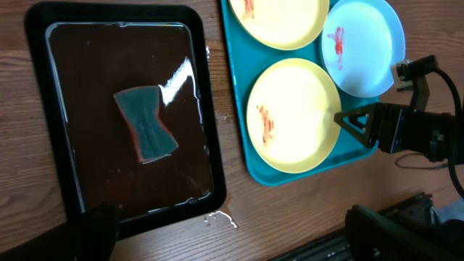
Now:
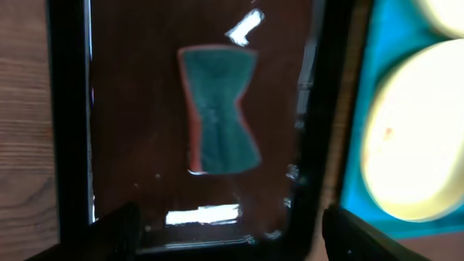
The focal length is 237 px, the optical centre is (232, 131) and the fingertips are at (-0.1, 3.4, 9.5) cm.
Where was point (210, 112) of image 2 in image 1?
[140, 125]
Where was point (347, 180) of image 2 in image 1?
[244, 149]
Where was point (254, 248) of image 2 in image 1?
[195, 205]
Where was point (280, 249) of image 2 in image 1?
[211, 202]
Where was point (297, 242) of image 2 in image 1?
[220, 195]
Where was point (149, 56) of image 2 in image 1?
[98, 102]
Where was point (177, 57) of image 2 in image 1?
[114, 99]
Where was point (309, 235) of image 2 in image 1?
[224, 187]
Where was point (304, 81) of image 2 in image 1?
[196, 95]
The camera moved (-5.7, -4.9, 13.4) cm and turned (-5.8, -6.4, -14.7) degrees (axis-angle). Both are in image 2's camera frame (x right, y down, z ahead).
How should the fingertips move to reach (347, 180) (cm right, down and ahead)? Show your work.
In image 1: (244, 149)
Lens distortion: small
Corrected for the turn = (244, 149) rotated by (5.8, 6.4, 14.7) degrees = (268, 131)
Disparity in x = 268 - 347 = -79 px
Pixels from centre = 268 - 232 = 36 px
Depth = (focal length * move right - pixels from centre * move ahead) / disparity = (237 * (-5.7) - 36 * 13.4) / (-79) = (-1350.9 - 482.4) / (-79) = -1833.3 / (-79) = 23.2 cm
Right of the camera = (x - centre x) * depth / focal length = (347 - 232) * 23.2 / 237 = 11.3 cm
Down from the camera = (y - centre y) * depth / focal length = (180 - 131) * 23.2 / 237 = 4.8 cm
From the fingertips = (right, down, depth) - fingertips = (11.3, 4.8, 23.2) - (-0.1, 3.4, 9.5) = (11.4, 1.4, 13.7) cm
Between the fingers? no
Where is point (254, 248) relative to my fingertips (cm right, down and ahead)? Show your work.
In image 1: (195, 205)
Lens distortion: small
Corrected for the turn = (195, 205) rotated by (5.8, 6.4, 14.7) degrees = (208, 171)
Disparity in y = 171 - 248 = -77 px
Pixels from centre = 171 - 131 = 40 px
Depth = (focal length * move down - pixels from centre * move ahead) / disparity = (237 * (-4.9) - 40 * 13.4) / (-77) = (-1161.3 - 536) / (-77) = -1697.3 / (-77) = 22.0 cm
Right of the camera = (x - centre x) * depth / focal length = (254 - 232) * 22.0 / 237 = 2.0 cm
Down from the camera = (y - centre y) * depth / focal length = (248 - 131) * 22.0 / 237 = 10.9 cm
From the fingertips = (right, down, depth) - fingertips = (2.0, 10.9, 22.0) - (-0.1, 3.4, 9.5) = (2.1, 7.5, 12.5) cm
Between the fingers? no
